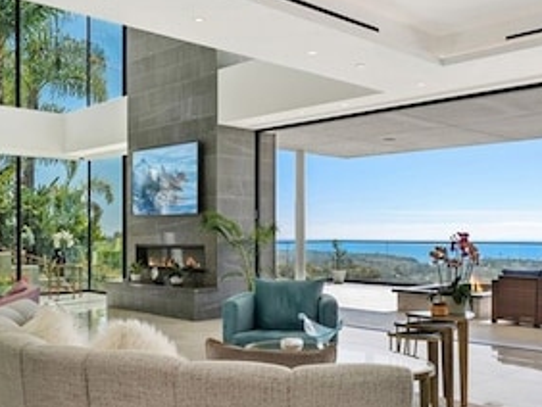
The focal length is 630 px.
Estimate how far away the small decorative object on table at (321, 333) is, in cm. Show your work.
Opposite edges: (298, 316), (338, 333)
Physical span ~ 34.8 cm
Apparent span = sqrt((338 - 298)**2 + (333 - 316)**2) = 43 px
Distance from the camera = focal length * physical span / apparent span = 630 * 34.8 / 43 = 509.9 cm
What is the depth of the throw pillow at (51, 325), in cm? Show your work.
Opposite edges: (30, 317), (87, 344)
Physical span ~ 28.2 cm
Apparent span = sqrt((87 - 30)**2 + (344 - 317)**2) = 63 px
Distance from the camera = focal length * physical span / apparent span = 630 * 28.2 / 63 = 282.0 cm
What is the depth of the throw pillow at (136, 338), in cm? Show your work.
Opposite edges: (91, 339), (178, 349)
Physical span ~ 35.6 cm
Apparent span = sqrt((178 - 91)**2 + (349 - 339)**2) = 88 px
Distance from the camera = focal length * physical span / apparent span = 630 * 35.6 / 88 = 254.9 cm
